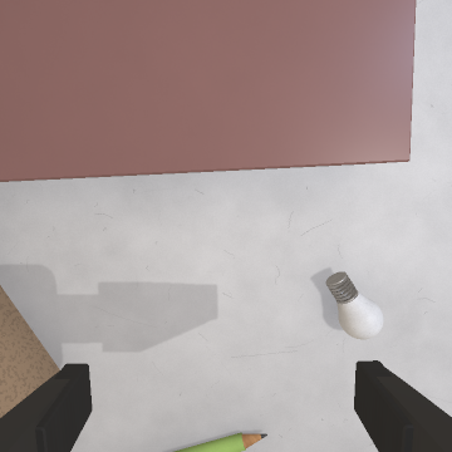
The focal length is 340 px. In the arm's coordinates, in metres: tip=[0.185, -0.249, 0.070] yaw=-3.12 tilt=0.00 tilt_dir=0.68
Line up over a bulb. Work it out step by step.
Bulb: pixel (354, 308)
Spot straight below the gripper: (220, 288)
Error right in the picture ≈ 0.078 m
Error up in the picture ≈ -0.006 m
Picture right, in the arm's axes = (cos(yaw), sin(yaw)) = (cos(-3.12), sin(-3.12)) = (-1.000, -0.022)
Picture up, in the arm's axes = (-sin(yaw), cos(yaw)) = (0.022, -1.000)
Move = error right * picture right + error up * picture up = 0.078 * (-1.000, -0.022) + (-0.006) * (0.022, -1.000) = (-0.078, 0.004) m
New position = tip + move = (0.185, -0.249) + (-0.078, 0.004) = (0.107, -0.245) m
Length of the move = sqrt((-0.078)^2 + 0.004^2) = 0.078 m
Already lined up (within 0.02 m)? 0.078 >= 0.02, so no
